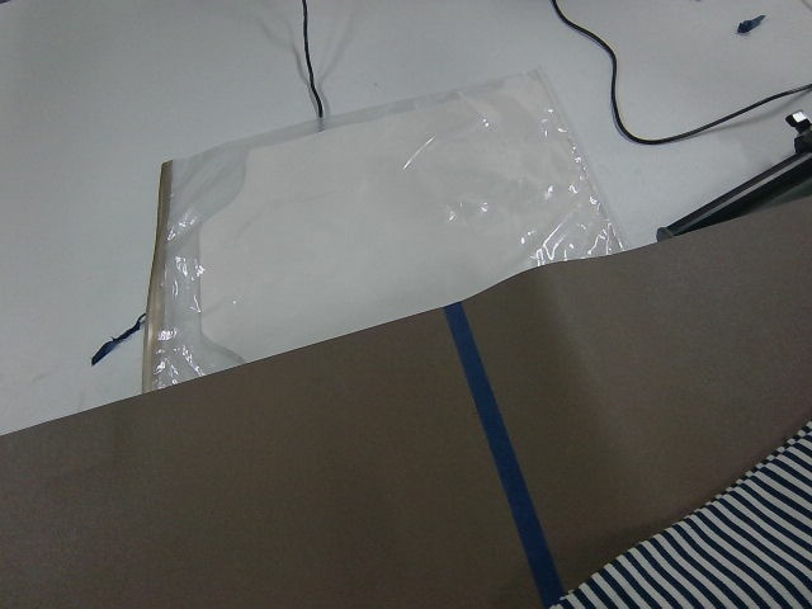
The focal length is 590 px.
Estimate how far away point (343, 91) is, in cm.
58.1
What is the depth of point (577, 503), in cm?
26.2
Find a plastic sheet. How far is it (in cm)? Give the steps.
Location: (317, 231)
Endpoints: (151, 278), (580, 153)
Apparent span = sqrt((580 - 151)^2 + (278 - 153)^2) = 447 px
Actual span ≈ 37.6 cm
Depth = focal length * actual span / apparent span = 590 * 37.6 / 447 = 49.6 cm
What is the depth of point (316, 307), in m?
0.456
